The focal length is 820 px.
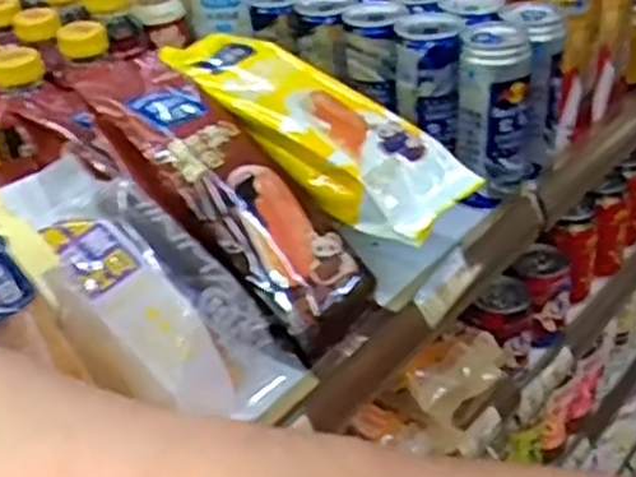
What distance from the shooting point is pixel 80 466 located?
9.58 inches

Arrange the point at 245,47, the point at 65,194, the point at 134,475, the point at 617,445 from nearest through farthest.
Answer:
the point at 134,475 → the point at 65,194 → the point at 245,47 → the point at 617,445

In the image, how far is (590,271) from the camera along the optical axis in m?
0.919

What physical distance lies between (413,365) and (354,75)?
0.808ft

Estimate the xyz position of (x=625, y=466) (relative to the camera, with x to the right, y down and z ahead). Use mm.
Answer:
(524, 388, 1423)

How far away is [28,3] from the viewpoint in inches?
32.26

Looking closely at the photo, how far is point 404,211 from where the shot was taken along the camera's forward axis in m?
0.526

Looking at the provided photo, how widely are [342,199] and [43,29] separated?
0.364m

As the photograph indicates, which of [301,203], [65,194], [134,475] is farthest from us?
[301,203]

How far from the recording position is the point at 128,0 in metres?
0.760

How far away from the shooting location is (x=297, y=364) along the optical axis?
1.635ft

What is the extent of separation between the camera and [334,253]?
20.99 inches

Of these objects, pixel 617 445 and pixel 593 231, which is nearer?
pixel 593 231

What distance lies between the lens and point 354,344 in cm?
52.0

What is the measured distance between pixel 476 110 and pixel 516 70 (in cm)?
4.0

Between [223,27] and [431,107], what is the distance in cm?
28.8

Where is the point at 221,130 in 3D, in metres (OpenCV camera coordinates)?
(-0.064, -0.072, 0.544)

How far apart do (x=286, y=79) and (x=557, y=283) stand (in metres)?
0.389

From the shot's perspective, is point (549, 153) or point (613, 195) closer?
point (549, 153)

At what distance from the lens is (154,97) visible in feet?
1.780

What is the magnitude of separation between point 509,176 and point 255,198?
0.208 m

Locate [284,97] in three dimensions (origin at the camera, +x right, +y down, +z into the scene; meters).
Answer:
(-0.023, -0.099, 0.579)

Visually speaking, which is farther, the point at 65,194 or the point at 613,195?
the point at 613,195
